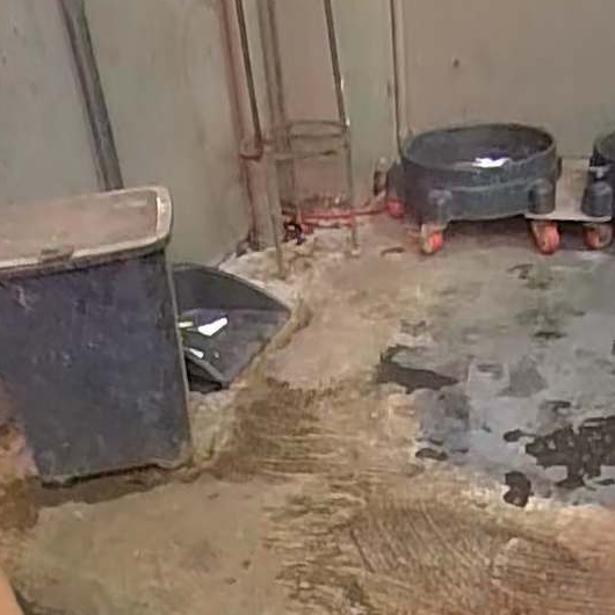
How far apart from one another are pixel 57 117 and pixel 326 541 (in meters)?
0.70

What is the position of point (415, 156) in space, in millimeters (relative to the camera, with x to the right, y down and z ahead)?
(224, -310, 1745)

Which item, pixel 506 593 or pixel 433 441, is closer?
pixel 506 593

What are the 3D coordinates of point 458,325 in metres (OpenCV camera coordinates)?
(0.236, 0.029, 1.299)

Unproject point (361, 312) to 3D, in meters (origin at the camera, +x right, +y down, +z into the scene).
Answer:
(0.088, 0.010, 1.363)

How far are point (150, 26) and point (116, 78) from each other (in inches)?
4.13

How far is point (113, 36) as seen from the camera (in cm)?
139.1

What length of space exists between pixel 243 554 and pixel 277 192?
0.92 m

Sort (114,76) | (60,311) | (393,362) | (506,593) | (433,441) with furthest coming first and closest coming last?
(114,76) > (393,362) > (433,441) > (60,311) > (506,593)

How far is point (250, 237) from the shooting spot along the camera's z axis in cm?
168.1

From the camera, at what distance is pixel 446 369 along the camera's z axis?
118.1 centimetres

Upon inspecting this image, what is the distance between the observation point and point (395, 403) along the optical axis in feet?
3.65

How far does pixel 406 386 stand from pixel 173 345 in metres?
0.35

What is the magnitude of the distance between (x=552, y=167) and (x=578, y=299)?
270 millimetres

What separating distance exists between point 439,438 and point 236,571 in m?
0.32

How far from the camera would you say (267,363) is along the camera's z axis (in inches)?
48.34

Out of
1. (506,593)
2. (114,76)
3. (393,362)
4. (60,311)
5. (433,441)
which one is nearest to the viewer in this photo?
(506,593)

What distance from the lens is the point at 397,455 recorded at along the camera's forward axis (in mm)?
1006

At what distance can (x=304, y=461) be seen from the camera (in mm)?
1015

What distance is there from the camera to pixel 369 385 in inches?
45.72

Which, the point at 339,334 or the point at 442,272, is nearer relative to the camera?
the point at 339,334

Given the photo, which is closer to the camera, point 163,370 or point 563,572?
point 563,572

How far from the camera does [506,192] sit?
1.47 meters
